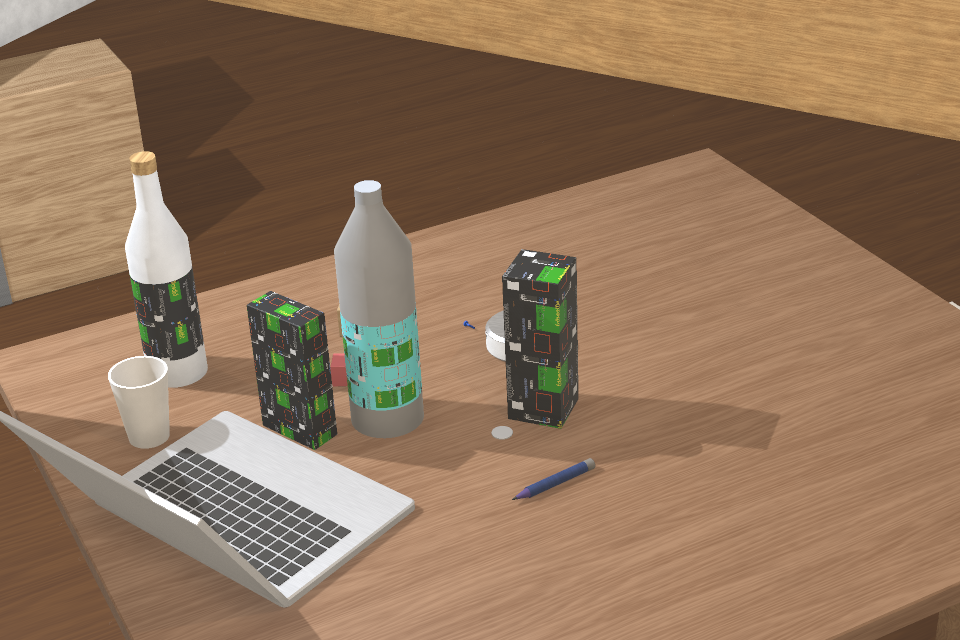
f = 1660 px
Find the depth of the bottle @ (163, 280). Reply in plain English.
In this image, the depth of the bottle @ (163, 280) is roughly 6.5 feet.
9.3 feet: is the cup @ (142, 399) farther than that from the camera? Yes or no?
no
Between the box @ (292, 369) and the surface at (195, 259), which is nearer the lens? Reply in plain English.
Checking the surface at (195, 259) against the box @ (292, 369), the one with less depth is the box @ (292, 369).
